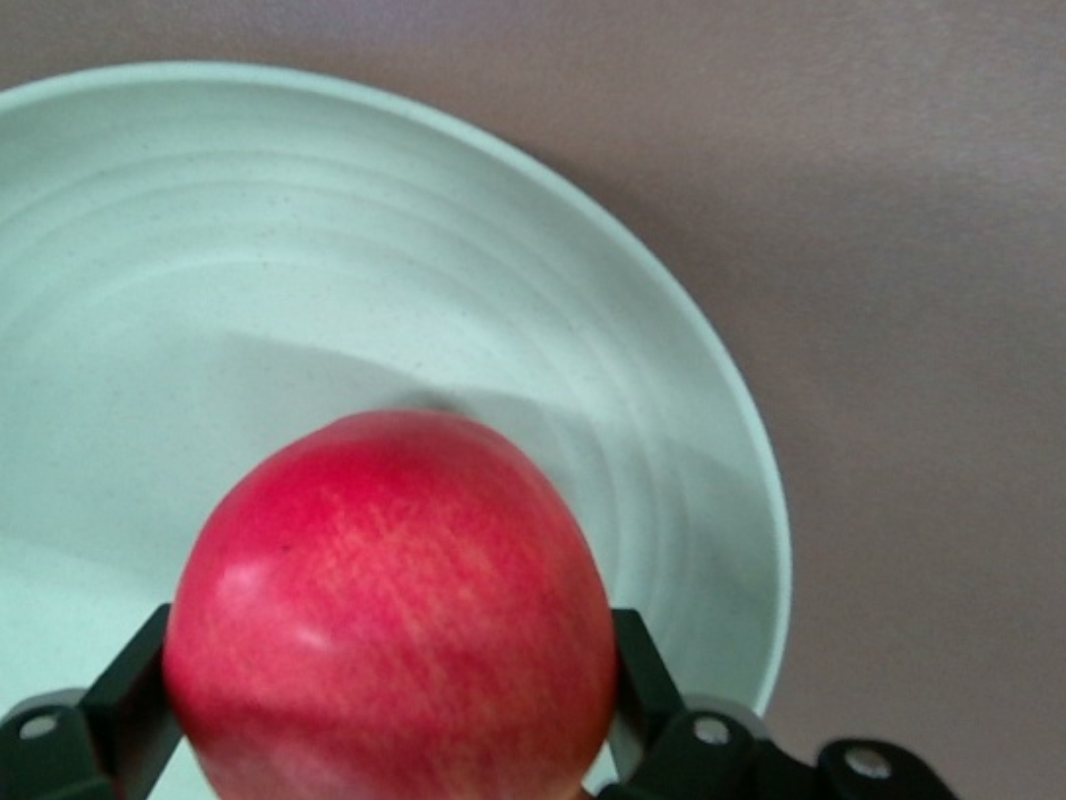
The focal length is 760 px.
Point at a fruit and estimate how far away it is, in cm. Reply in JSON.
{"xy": [392, 647], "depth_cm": 11.1}
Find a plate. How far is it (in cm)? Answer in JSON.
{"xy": [111, 282], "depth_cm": 16.3}
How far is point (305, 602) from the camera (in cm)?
11.3
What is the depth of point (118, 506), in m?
0.184
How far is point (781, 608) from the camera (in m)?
0.156
